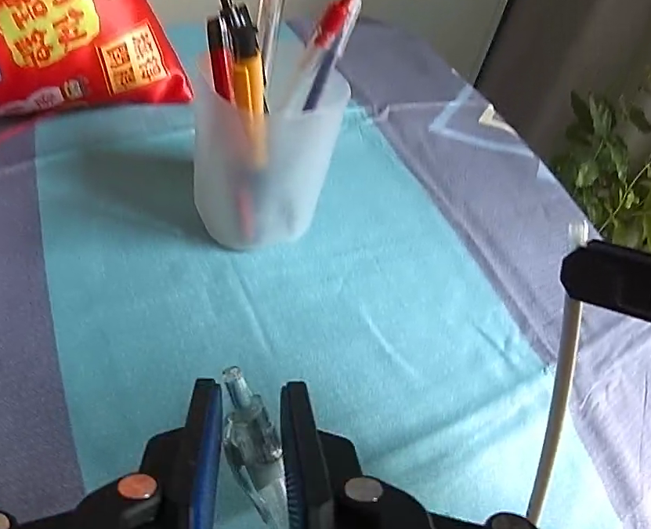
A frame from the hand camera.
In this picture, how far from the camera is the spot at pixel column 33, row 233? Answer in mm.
~240 mm

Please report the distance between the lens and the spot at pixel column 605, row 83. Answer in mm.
~700 mm

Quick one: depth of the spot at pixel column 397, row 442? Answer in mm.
~218 mm

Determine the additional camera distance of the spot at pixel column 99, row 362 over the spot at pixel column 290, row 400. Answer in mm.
~94 mm

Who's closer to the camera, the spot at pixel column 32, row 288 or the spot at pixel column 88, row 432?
the spot at pixel column 88, row 432

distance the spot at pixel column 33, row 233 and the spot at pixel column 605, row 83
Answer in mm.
~865 mm

